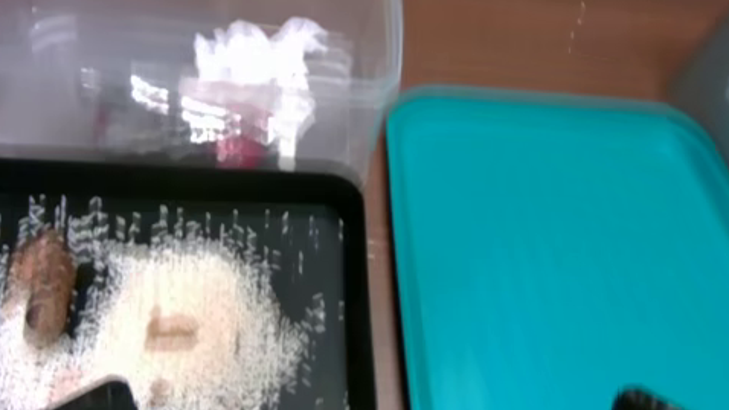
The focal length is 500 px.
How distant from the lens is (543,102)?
450 millimetres

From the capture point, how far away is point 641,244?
0.381 meters

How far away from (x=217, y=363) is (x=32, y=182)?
17.7 cm

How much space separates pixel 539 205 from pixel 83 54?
38.3cm

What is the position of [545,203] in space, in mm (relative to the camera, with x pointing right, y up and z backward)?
(144, 1, -393)

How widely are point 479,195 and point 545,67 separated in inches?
7.78

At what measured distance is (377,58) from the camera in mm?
353

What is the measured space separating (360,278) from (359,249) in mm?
22

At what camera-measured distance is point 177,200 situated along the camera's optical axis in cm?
34.9

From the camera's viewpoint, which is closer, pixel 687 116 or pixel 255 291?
pixel 255 291

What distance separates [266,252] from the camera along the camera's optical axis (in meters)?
0.335

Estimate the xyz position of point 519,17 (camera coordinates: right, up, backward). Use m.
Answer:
(0.170, 0.205, -0.551)

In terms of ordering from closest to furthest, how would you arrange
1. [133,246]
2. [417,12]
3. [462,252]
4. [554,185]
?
[133,246] → [462,252] → [554,185] → [417,12]

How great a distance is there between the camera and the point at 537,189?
39.9 cm

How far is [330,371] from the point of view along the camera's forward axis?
29.4cm

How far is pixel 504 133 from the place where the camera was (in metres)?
0.433

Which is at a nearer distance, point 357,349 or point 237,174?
point 357,349

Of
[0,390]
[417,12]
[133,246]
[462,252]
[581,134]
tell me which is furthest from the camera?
[417,12]

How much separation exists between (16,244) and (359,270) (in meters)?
0.217

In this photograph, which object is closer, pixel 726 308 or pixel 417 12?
pixel 726 308

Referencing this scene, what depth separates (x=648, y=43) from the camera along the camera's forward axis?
556 mm

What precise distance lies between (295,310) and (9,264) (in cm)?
17.8

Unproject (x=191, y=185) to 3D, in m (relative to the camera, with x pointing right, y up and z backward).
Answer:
(-0.118, 0.013, -0.343)
